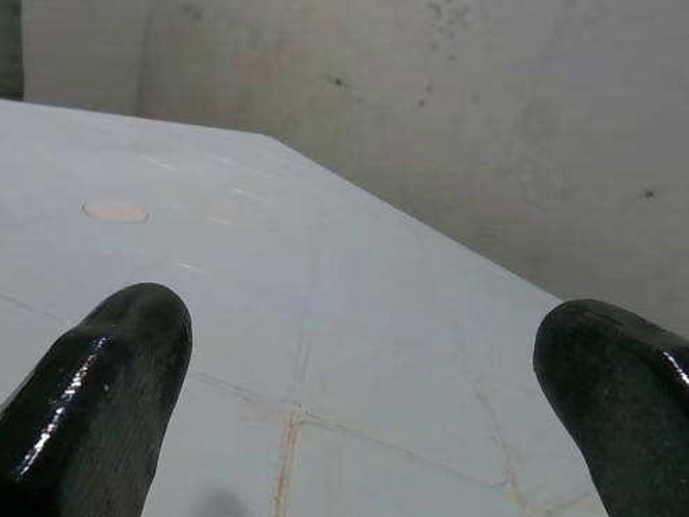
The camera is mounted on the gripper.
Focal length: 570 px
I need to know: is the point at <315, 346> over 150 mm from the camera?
yes

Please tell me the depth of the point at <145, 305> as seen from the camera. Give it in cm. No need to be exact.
About 9 cm.

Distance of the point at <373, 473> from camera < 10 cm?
no

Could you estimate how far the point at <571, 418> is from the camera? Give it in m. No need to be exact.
The camera is 0.09 m from the point at <571, 418>.

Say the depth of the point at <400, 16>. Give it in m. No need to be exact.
That's 0.91 m.

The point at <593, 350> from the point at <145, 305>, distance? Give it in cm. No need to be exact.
Just about 7 cm.

